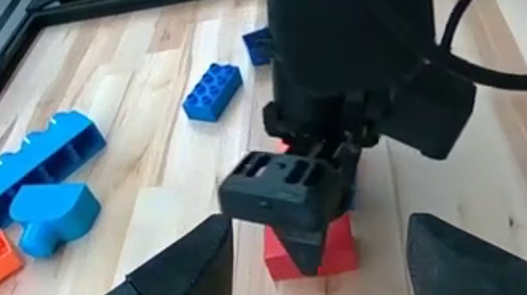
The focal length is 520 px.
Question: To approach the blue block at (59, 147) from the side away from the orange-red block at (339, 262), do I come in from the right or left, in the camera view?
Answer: Left

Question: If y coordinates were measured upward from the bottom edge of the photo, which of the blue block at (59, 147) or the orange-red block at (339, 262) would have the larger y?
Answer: The blue block

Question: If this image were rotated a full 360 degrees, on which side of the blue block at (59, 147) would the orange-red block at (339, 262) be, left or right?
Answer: Right

